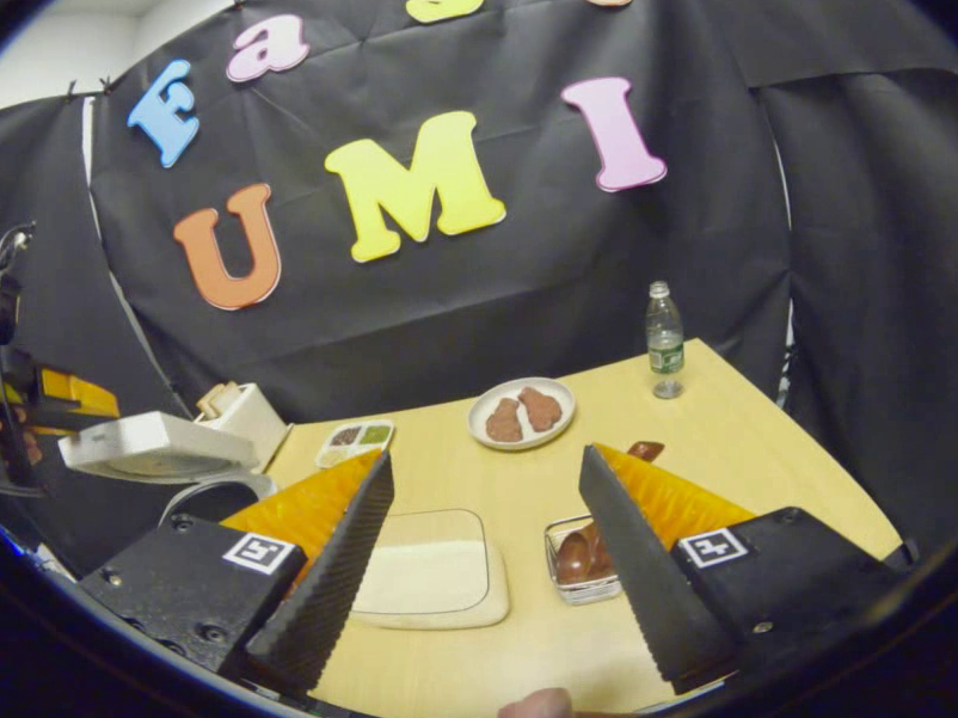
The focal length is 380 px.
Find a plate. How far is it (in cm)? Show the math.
Pixel: (548, 385)
Opposite edges: (468, 423), (574, 405)
Apparent size = √((574 − 468)² + (423 − 405)²) = 108 px
True size ≈ 20.4 cm
Distance = focal length × true size ÷ apparent size = 380 × 20.4 ÷ 108 = 71.8 cm
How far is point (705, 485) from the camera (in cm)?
40.1
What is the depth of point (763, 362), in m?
0.885
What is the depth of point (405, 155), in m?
0.799
